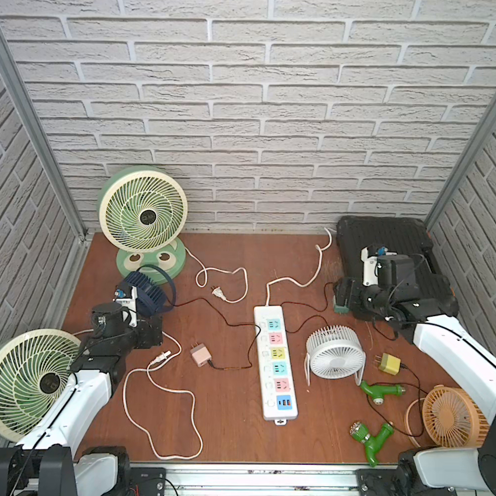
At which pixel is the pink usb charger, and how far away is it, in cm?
(200, 353), 92.7 cm
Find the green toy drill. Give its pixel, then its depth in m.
(356, 433), 0.801 m
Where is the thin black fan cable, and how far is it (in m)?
(190, 301), 1.020 m
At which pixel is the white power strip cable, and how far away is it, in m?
(324, 249), 1.182 m
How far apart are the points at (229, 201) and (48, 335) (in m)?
0.654
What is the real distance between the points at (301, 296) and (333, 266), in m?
0.162
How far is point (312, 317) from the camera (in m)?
1.022
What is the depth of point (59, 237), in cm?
114.0
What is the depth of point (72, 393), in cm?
54.1
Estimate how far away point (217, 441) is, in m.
0.819
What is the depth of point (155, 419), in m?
0.853
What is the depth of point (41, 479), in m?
0.408
